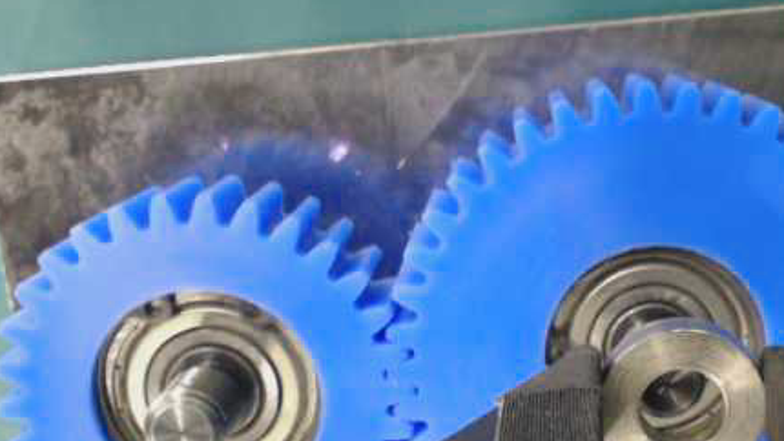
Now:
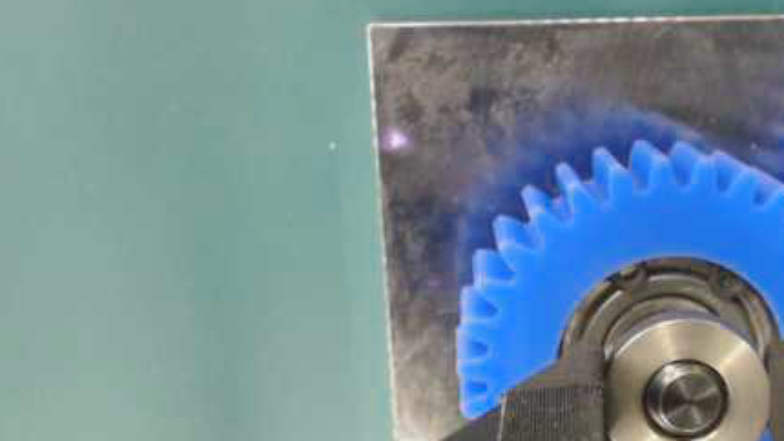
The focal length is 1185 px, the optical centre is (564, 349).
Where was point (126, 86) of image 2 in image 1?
out of view
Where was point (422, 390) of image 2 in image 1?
hidden
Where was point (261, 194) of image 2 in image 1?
out of view
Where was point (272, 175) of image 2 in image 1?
out of view
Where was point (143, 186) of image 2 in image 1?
out of view
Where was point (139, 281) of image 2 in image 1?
out of view
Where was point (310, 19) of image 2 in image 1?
out of view
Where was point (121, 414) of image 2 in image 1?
out of view
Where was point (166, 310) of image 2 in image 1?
out of view
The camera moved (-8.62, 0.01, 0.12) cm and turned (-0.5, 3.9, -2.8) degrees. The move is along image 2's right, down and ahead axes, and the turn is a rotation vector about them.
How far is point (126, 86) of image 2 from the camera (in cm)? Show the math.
Match in image 1: out of view, so can't triangulate
Depth ≈ 22.4 cm
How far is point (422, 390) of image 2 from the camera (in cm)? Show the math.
Match in image 1: hidden, so can't triangulate
Depth ≈ 21.7 cm
